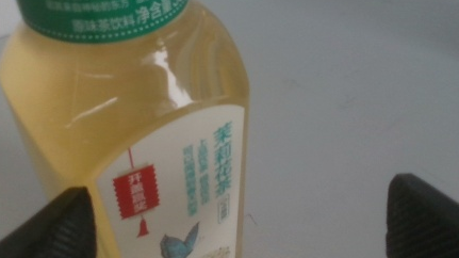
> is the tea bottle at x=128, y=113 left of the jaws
Yep
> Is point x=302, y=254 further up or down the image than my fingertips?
Down
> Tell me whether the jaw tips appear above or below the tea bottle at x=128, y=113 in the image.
Below
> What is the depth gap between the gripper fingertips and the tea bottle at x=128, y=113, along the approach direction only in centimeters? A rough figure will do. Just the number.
2
